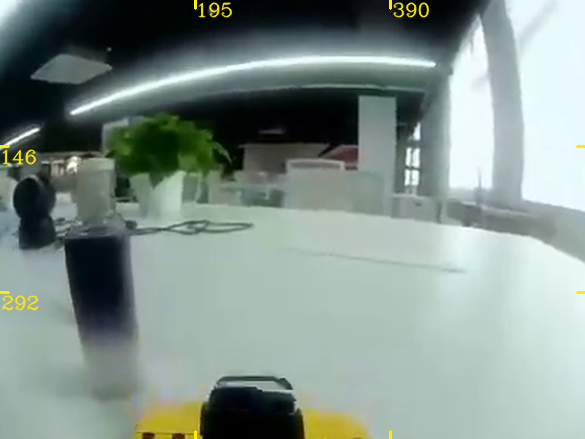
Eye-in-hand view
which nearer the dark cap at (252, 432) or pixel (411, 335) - The dark cap at (252, 432)
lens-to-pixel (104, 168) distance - 125 millimeters
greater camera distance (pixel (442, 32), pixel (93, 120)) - Pixel (93, 120)
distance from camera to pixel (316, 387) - 149 millimeters
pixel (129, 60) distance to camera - 3112 millimeters
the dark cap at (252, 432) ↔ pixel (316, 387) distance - 77 millimeters
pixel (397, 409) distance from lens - 128 millimeters
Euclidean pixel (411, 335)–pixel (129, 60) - 4185 millimeters
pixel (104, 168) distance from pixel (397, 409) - 188 millimeters
